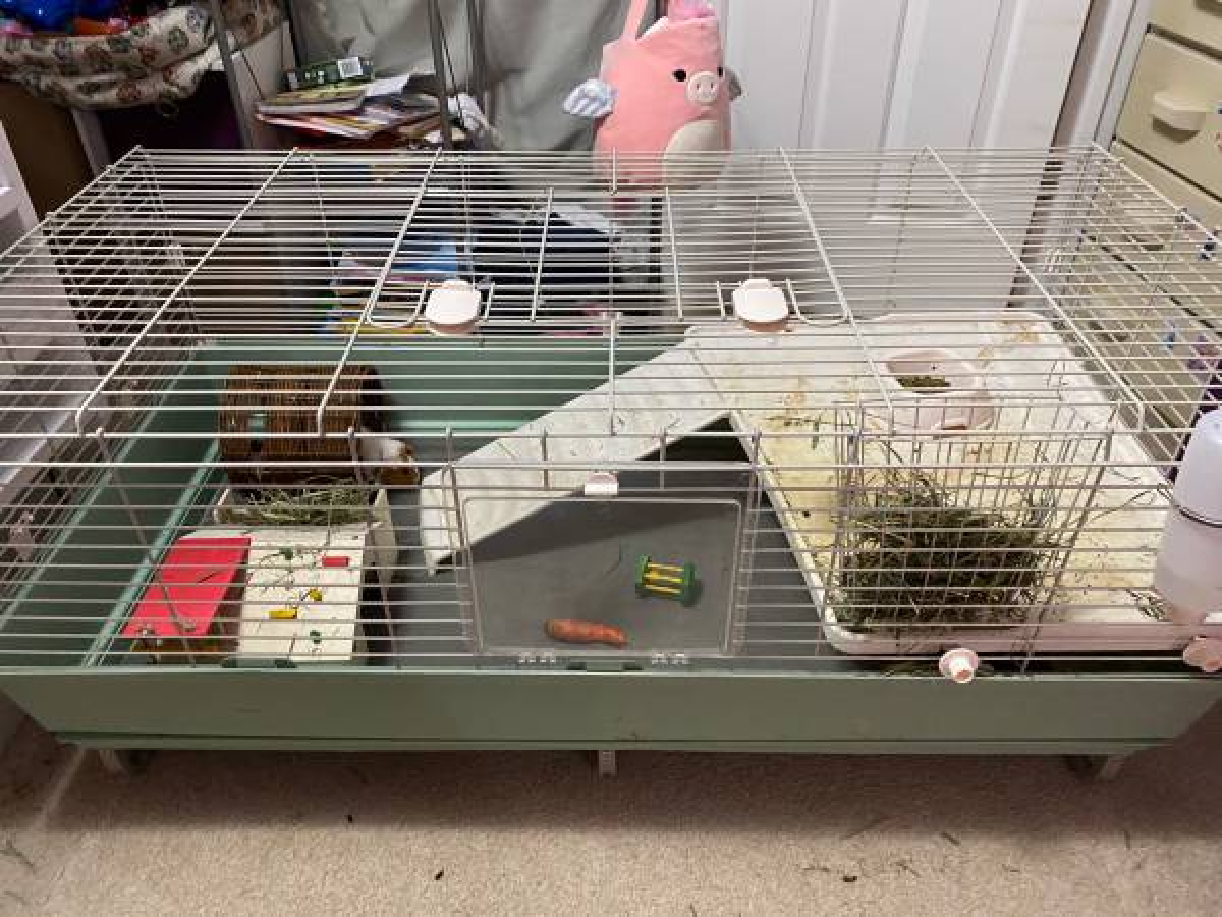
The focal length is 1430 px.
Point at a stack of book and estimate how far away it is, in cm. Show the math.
Pixel: (353, 111)
Endpoints: (255, 109), (438, 113)
Apparent span = √((438 − 255)² + (113 − 109)²) = 183 px
Actual span ≈ 25.7 cm
Depth = focal length × actual span / apparent span = 1430 × 25.7 / 183 = 200.8 cm
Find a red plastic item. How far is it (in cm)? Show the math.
Pixel: (190, 587)
Endpoints: (127, 636), (249, 538)
Apparent span = √((249 − 127)² + (636 − 538)²) = 156 px
Actual span ≈ 15.9 cm
Depth = focal length × actual span / apparent span = 1430 × 15.9 / 156 = 145.8 cm
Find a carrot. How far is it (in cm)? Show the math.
Pixel: (583, 632)
Endpoints: (544, 626), (626, 638)
Apparent span = √((626 − 544)² + (638 − 626)²) = 83 px
Actual span ≈ 8.6 cm
Depth = focal length × actual span / apparent span = 1430 × 8.6 / 83 = 148.2 cm
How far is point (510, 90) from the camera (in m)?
2.195
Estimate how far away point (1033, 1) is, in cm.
197.6
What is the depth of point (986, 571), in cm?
135.2
